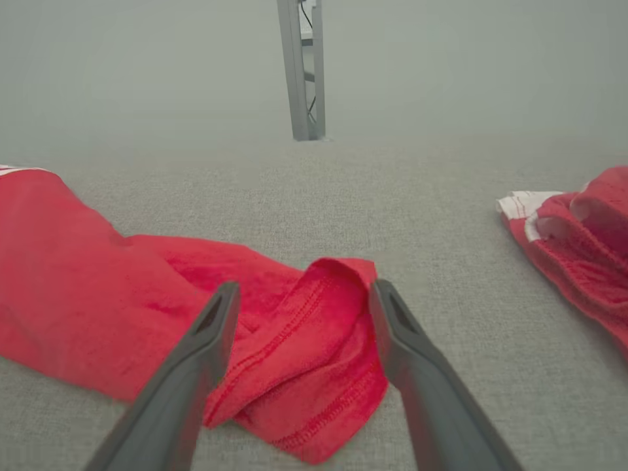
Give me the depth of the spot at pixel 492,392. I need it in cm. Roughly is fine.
16 cm
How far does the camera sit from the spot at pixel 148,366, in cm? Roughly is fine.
15 cm
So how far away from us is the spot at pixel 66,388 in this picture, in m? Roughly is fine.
0.17 m
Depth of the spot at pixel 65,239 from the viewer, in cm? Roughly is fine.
20 cm
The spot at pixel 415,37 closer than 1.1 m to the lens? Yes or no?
Yes
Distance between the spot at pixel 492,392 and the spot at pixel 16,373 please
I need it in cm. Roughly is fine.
27 cm
